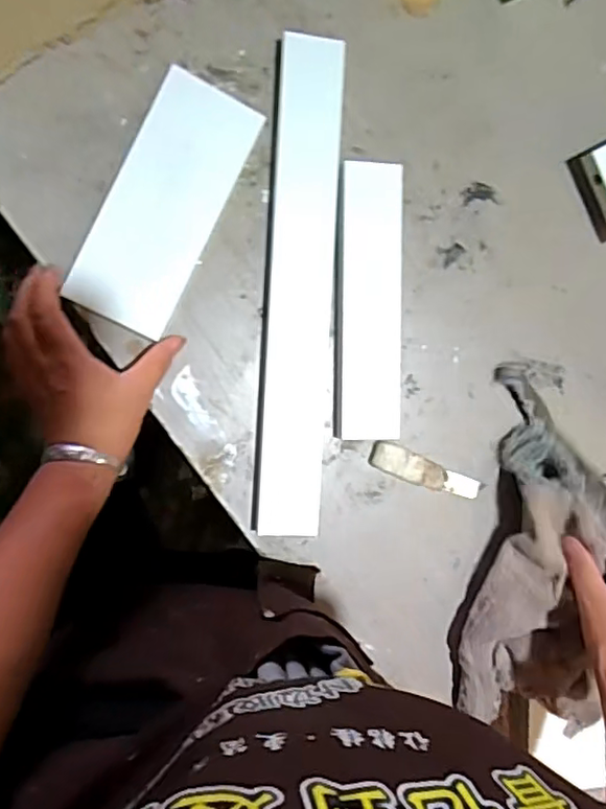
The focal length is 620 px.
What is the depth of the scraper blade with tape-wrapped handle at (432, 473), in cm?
53.4
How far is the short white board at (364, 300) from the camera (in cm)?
50.9
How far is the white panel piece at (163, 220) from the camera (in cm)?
46.6
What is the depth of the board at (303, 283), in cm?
49.0
